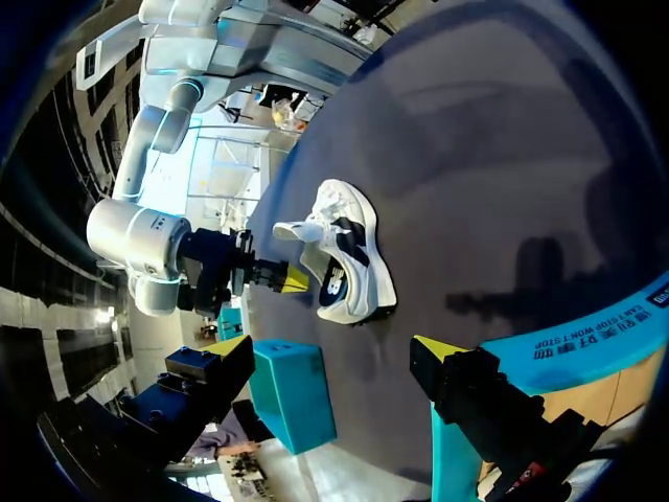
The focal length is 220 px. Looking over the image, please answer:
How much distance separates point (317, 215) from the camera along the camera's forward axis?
366mm

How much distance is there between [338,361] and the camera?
1.569 feet

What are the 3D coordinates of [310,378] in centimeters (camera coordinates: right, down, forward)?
(-5.5, 31.0, 50.0)

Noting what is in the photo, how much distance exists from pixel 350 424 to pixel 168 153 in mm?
874

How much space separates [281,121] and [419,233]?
2500 mm

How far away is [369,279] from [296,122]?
8.026 feet

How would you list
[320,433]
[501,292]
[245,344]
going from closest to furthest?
1. [245,344]
2. [501,292]
3. [320,433]

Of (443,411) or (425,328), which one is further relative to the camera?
(425,328)

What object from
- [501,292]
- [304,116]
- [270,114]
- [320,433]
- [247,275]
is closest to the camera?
[501,292]

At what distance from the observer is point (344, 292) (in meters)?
0.336

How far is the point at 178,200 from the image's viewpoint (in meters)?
1.689

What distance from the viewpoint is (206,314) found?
235 mm

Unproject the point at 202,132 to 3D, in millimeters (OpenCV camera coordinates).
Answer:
(-2076, -1971, 2661)

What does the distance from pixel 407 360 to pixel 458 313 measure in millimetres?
125

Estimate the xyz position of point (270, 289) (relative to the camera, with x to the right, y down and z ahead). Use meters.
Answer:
(-0.247, 0.131, 0.846)

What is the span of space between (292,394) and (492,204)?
21.91 inches

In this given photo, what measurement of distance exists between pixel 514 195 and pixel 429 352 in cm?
24.2

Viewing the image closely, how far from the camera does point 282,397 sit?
0.440 m

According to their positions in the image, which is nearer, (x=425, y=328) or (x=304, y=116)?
(x=425, y=328)

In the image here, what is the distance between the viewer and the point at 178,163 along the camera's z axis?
1633mm

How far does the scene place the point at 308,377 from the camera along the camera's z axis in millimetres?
497

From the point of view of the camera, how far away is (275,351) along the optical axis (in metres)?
0.536

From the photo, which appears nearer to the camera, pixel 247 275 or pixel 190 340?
pixel 247 275
